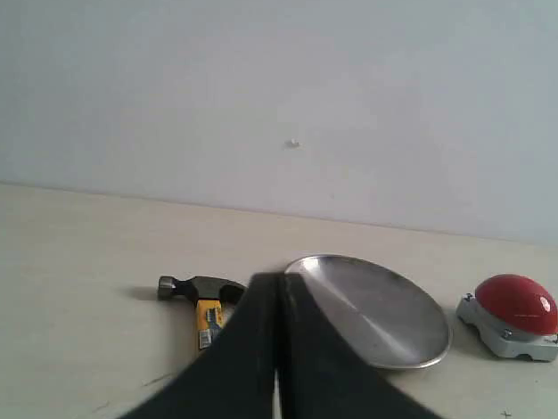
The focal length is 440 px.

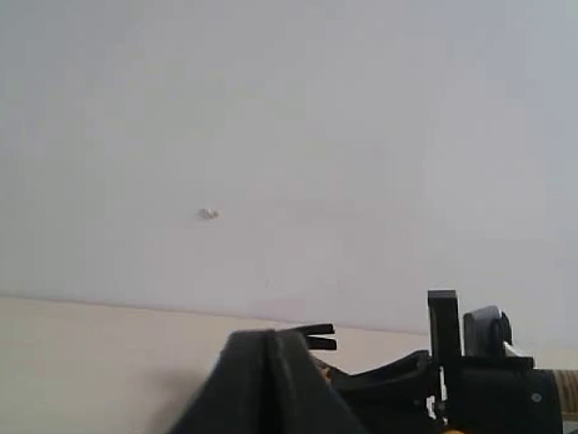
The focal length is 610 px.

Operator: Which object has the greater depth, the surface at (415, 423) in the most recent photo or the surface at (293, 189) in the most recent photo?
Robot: Farther: the surface at (293, 189) in the most recent photo
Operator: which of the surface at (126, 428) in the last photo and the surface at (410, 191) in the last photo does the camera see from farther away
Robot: Farther: the surface at (410, 191) in the last photo
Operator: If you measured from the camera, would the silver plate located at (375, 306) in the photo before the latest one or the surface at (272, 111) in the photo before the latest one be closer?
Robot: The silver plate located at (375, 306) in the photo before the latest one is the nearer one.
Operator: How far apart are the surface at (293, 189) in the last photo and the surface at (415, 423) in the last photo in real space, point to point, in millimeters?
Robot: roughly 389 millimetres
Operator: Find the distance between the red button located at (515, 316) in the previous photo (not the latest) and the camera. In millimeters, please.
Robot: Estimated at 498 millimetres.
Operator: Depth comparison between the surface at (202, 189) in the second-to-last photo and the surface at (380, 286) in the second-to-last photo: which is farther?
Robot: That's the surface at (202, 189) in the second-to-last photo.
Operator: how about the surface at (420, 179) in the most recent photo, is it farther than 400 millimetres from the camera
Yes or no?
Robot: yes
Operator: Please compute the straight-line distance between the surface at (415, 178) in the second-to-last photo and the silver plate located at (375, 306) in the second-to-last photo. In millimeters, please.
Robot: roughly 285 millimetres
